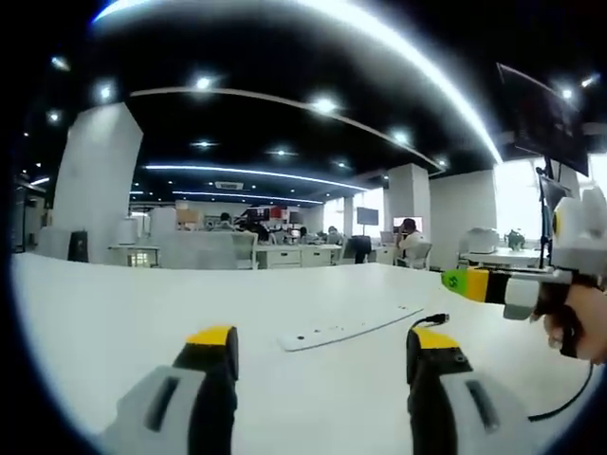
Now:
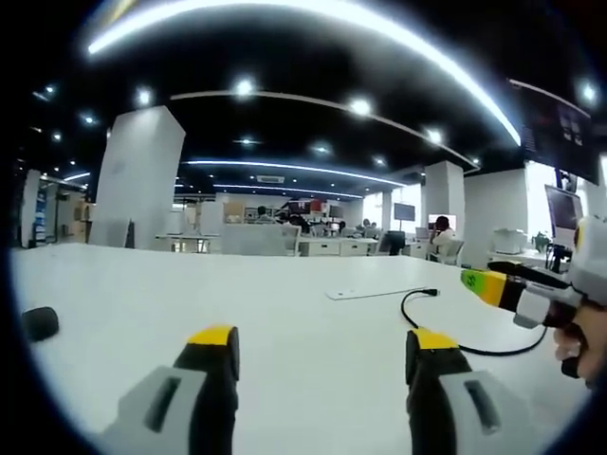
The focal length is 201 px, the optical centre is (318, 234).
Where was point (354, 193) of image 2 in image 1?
[314, 199]
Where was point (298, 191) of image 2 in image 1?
[257, 197]
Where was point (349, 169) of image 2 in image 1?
[310, 173]
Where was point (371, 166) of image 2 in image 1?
[332, 170]
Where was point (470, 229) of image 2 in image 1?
[437, 232]
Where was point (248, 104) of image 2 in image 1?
[210, 103]
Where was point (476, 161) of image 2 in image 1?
[442, 163]
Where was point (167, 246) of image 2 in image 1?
[122, 258]
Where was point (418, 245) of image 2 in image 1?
[384, 249]
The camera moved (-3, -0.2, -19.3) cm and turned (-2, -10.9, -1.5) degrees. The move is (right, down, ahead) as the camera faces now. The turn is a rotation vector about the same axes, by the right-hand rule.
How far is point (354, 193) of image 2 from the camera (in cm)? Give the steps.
In image 1: (314, 199)
Lens distortion: small
Without the rotation = (314, 199) rotated by (2, 10.9, 1.5) degrees = (354, 192)
Shift in y = 192 − 193 = -1 px, too small to triangulate
Estimated depth ≈ 593.2 cm
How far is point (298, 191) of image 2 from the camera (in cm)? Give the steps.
In image 1: (257, 197)
Lens distortion: small
Without the rotation = (257, 197) rotated by (2, 10.9, 1.5) degrees = (298, 190)
Shift in y = 190 − 191 = -1 px, too small to triangulate
Estimated depth ≈ 549.0 cm
